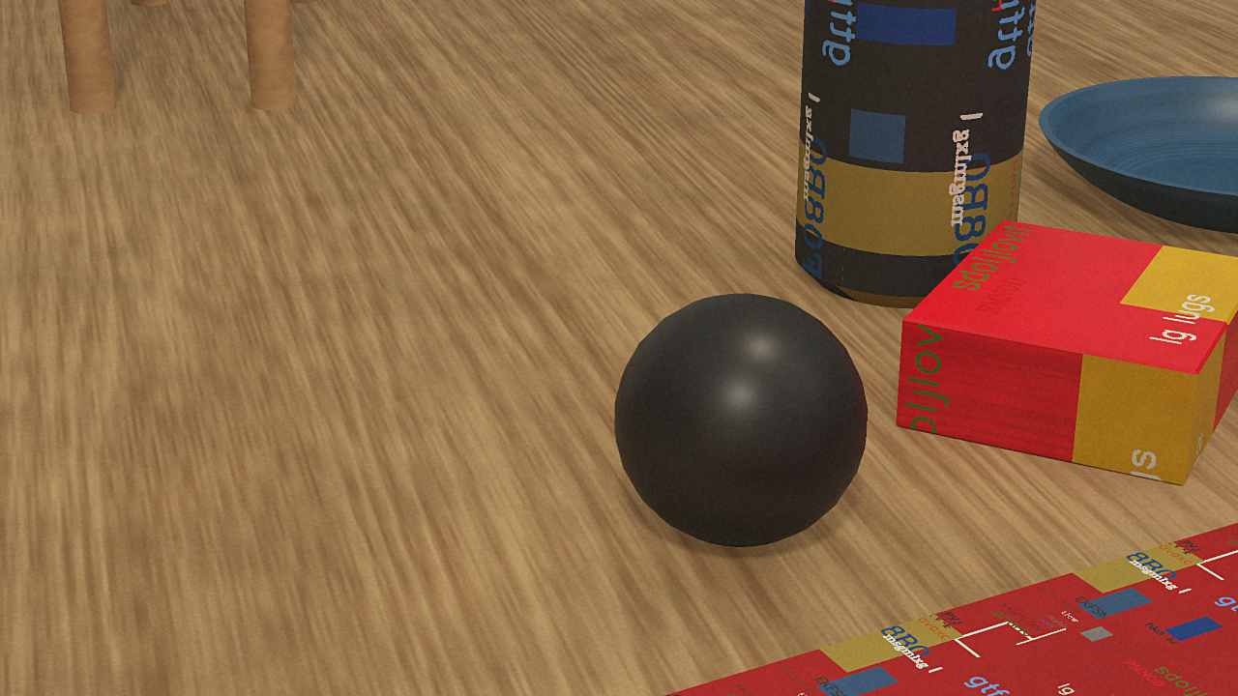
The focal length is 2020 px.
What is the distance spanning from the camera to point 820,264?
1.946 ft

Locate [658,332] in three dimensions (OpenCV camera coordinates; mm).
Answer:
(9, -4, 445)

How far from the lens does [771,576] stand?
1.464 ft

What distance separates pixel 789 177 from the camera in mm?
700

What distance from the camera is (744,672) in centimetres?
39.3

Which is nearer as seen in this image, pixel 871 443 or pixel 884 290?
pixel 871 443

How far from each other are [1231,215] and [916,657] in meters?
0.274

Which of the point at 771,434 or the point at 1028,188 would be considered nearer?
the point at 771,434

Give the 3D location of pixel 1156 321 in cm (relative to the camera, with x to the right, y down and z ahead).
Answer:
(13.3, -0.7, 50.2)

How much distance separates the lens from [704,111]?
77.3cm

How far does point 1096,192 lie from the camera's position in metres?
0.686

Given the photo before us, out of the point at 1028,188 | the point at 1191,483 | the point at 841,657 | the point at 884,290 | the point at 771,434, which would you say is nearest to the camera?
the point at 841,657

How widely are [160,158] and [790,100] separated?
242 millimetres

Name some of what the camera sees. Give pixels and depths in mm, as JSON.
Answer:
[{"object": "box", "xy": [1075, 351], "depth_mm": 486}]

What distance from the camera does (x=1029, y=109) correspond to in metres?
0.776

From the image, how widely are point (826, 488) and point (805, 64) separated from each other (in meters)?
0.185

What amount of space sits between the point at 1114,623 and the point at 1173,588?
0.83 inches

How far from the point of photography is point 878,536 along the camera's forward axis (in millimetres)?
463
